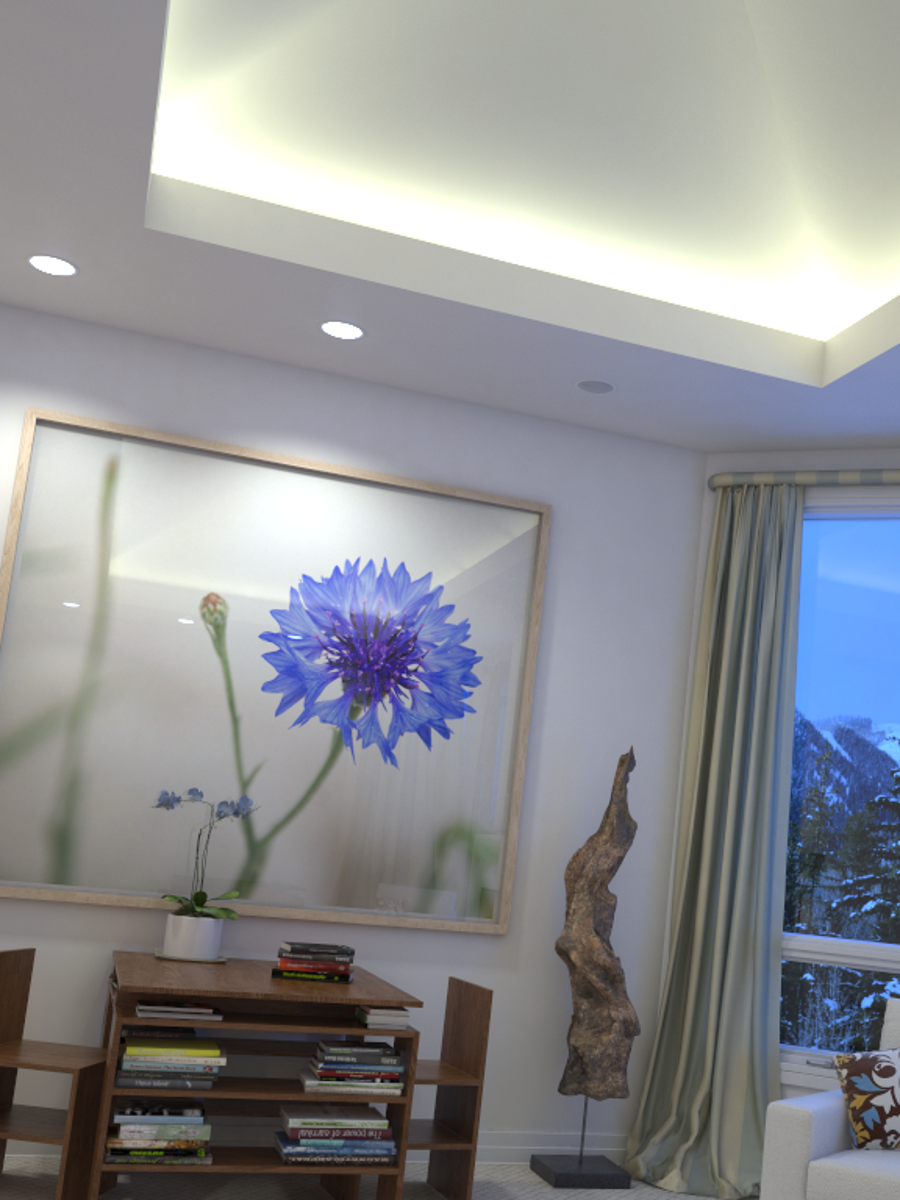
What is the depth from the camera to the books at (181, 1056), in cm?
343.5
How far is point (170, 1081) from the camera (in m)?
3.395
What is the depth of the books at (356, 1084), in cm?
358.4
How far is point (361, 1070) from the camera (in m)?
3.572
